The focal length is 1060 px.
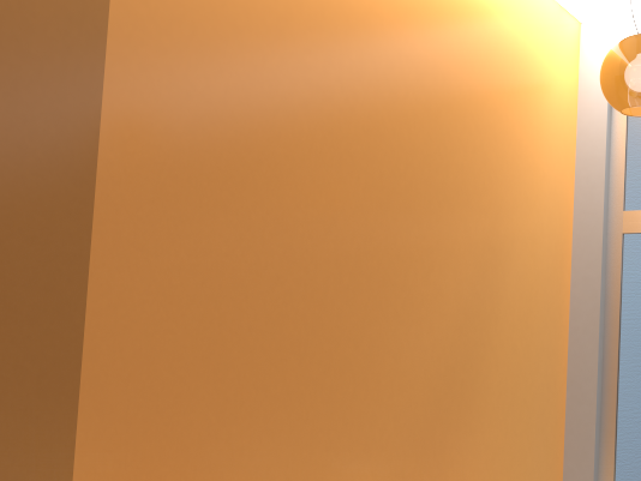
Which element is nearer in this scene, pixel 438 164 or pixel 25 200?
pixel 25 200

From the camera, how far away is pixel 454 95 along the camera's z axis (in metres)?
5.44

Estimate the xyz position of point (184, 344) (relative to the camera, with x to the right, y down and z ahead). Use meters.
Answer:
(-0.48, 0.37, 3.73)

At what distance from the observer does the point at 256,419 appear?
4.04 metres

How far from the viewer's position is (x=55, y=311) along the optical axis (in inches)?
129

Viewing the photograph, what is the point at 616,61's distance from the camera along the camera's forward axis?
3.77 m

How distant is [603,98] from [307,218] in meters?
3.12

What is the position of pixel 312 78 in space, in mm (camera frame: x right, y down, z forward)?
(-30, -663, 4415)

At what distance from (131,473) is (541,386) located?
3.39 m

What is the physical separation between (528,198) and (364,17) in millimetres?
1897

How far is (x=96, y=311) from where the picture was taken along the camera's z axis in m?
3.40

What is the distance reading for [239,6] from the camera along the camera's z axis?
159 inches

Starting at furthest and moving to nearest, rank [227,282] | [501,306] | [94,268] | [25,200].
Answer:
1. [501,306]
2. [227,282]
3. [94,268]
4. [25,200]

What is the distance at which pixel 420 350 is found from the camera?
5.09 metres

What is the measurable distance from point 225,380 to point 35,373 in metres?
0.87

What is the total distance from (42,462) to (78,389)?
0.25 m

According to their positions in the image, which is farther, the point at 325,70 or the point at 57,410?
the point at 325,70

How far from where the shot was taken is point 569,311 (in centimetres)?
666

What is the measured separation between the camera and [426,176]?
5184 mm

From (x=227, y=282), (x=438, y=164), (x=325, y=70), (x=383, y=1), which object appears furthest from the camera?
(x=438, y=164)

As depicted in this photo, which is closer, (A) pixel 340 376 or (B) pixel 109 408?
(B) pixel 109 408

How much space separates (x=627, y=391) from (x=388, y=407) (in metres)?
2.27

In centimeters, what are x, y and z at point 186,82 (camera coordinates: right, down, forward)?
(-47, -55, 379)
